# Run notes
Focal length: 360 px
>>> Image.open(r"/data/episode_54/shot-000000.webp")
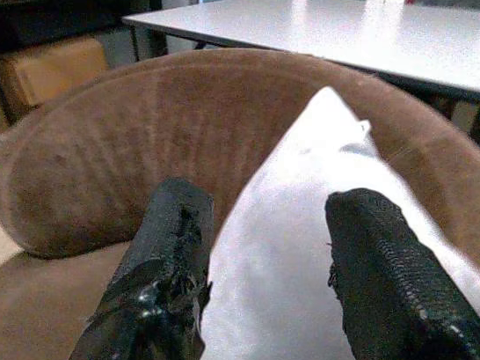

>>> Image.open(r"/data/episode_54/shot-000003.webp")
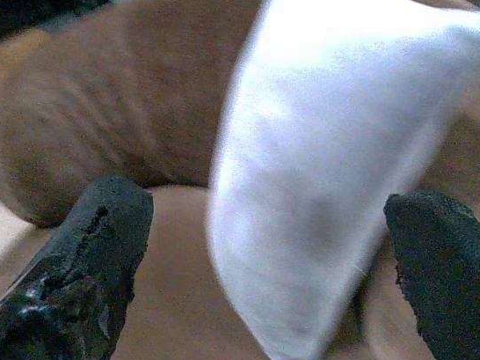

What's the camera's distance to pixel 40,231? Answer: about 691 mm
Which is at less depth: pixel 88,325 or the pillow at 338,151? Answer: pixel 88,325
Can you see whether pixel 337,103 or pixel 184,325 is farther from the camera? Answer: pixel 184,325
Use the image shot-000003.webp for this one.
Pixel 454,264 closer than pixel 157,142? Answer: yes
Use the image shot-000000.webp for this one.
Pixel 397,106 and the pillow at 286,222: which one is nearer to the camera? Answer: the pillow at 286,222
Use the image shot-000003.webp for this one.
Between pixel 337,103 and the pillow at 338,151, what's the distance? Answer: about 36 mm
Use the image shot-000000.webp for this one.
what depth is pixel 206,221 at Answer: about 83 mm
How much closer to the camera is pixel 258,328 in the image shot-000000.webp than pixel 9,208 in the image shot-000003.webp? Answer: 312 mm
